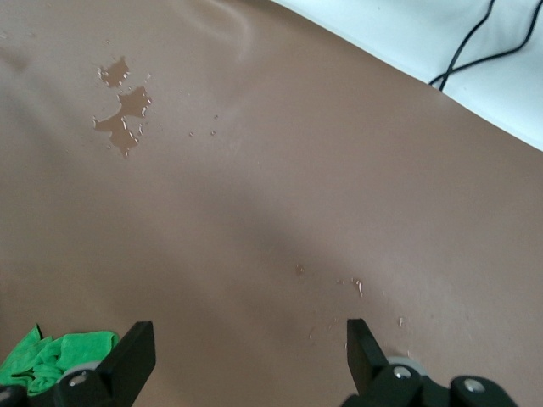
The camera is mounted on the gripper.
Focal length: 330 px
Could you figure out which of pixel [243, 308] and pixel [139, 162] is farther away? Pixel [139, 162]
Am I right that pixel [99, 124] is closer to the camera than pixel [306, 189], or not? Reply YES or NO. NO
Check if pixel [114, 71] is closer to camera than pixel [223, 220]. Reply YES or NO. NO
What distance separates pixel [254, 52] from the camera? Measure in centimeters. 60.7 centimeters
